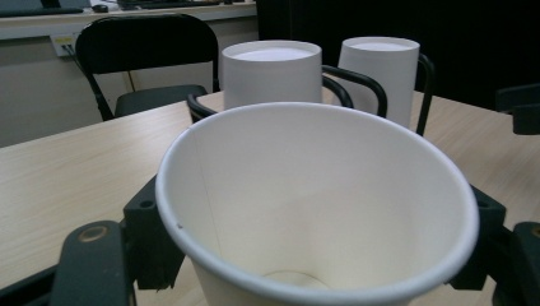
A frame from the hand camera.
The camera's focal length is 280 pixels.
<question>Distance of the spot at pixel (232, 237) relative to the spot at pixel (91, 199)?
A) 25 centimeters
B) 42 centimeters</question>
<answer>A) 25 centimeters</answer>
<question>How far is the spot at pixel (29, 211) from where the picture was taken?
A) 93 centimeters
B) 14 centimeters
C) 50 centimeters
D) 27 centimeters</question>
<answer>D) 27 centimeters</answer>
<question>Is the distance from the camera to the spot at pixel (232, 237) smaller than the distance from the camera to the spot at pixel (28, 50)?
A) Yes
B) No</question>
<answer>A) Yes</answer>
